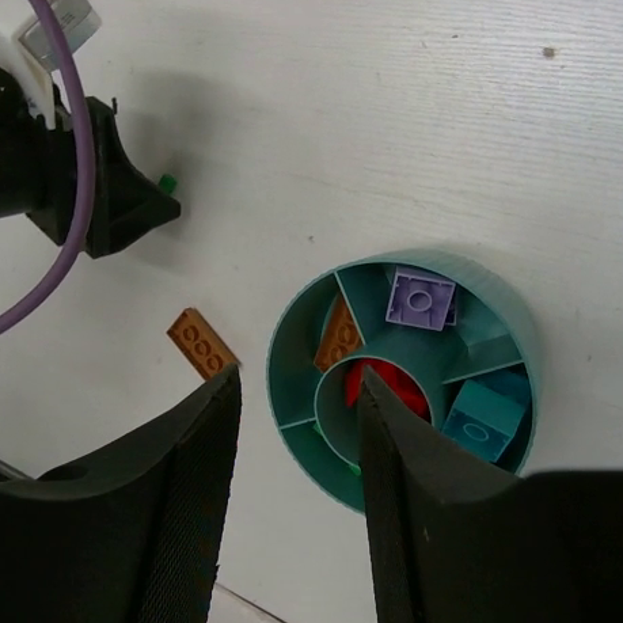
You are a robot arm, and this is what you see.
Input: If a zoomed-in crop is centered on the purple brick @ (421, 297) and I want it on the orange lego @ (192, 334) instead, which way do I slide the crop, right or left? Format: JSON
Output: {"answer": "left"}
Input: In a depth map coloured red for near and blue for far, would the purple brick @ (421, 297) be redder than the orange lego @ (192, 334)? Format: JSON
Output: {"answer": "yes"}
Input: With one ping from a sonar on the camera, would it pick up the echo off the orange lego @ (192, 334) after the one off the purple brick @ (421, 297)? Format: JSON
Output: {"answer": "yes"}
